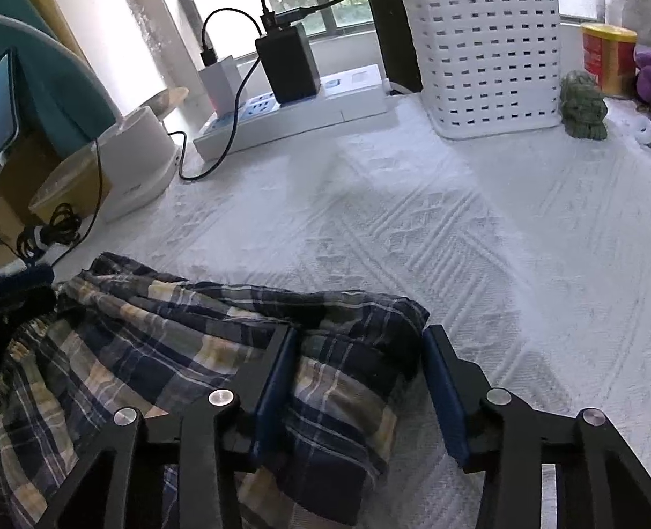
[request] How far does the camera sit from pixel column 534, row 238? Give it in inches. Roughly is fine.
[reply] 5in
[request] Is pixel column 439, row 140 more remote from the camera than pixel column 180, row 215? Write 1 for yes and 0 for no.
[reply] 0
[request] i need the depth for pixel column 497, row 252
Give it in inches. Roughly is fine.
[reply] 6in
